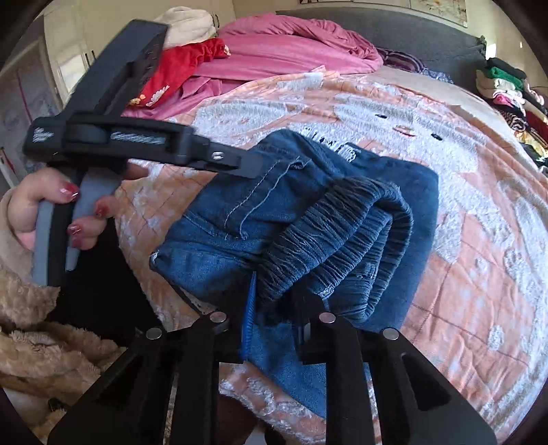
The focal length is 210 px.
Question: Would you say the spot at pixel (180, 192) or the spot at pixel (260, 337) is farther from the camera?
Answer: the spot at pixel (180, 192)

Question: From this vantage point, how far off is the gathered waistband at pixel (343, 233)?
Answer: 11.2 cm

